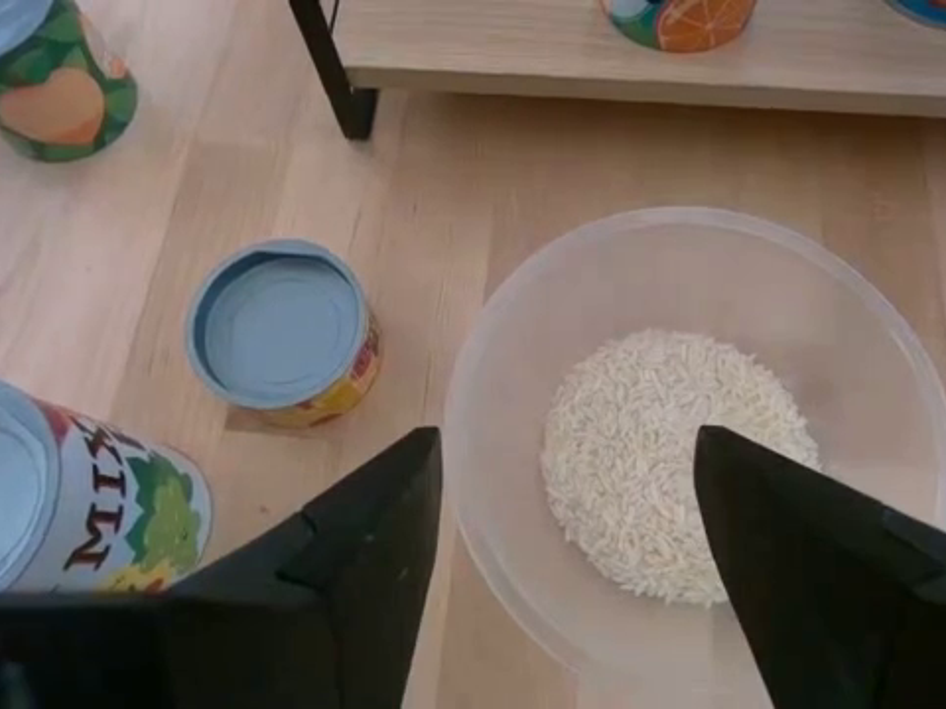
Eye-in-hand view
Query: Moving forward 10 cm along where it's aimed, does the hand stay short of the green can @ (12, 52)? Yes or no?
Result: Yes
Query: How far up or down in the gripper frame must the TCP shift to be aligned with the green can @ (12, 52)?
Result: In the tool frame, the vertical correction needed to align with the green can @ (12, 52) is 7.8 cm up.
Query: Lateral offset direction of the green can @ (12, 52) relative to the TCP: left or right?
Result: To reach the green can @ (12, 52), the hand has to go left.
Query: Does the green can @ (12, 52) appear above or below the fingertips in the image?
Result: The green can @ (12, 52) appears above the fingertips in the image.
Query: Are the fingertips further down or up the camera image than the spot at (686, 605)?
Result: The fingertips are further up in the camera image.
